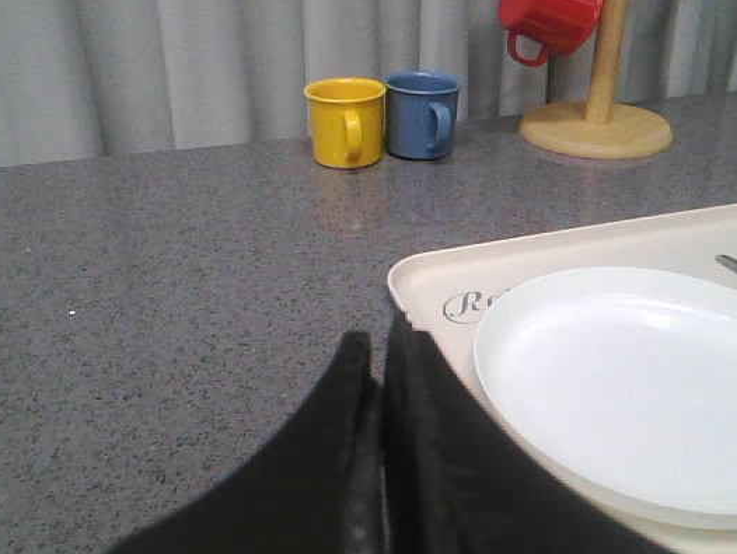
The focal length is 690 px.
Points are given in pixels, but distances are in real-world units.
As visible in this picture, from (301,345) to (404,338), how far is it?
28.9 centimetres

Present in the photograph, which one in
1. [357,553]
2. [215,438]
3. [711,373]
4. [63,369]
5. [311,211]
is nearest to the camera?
[357,553]

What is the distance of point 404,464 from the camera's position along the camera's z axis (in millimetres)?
93

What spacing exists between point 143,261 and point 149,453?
192mm

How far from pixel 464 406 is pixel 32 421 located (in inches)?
12.61

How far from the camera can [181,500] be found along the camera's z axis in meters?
0.319

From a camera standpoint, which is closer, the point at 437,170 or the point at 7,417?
the point at 7,417

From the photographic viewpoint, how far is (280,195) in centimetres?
58.3

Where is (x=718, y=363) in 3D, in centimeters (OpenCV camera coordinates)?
(18.6, 4.6, 36.7)

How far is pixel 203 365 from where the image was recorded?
0.386m

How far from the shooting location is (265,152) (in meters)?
0.679

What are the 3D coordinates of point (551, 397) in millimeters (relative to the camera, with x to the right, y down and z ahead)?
(92, 60, 350)

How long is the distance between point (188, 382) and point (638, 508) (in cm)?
22.6

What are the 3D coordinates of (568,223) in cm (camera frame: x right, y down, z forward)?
(15.4, -4.1, 52.6)

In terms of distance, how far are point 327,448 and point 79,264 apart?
0.453 m

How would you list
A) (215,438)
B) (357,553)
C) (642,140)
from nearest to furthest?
(357,553)
(215,438)
(642,140)

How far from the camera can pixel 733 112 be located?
744mm

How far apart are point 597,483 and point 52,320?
1.065ft

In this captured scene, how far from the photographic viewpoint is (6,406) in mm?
364

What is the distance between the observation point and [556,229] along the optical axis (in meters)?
0.518

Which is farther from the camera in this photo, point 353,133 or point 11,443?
point 353,133

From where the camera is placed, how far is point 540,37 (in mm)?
613

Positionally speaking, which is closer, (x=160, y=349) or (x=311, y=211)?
(x=160, y=349)
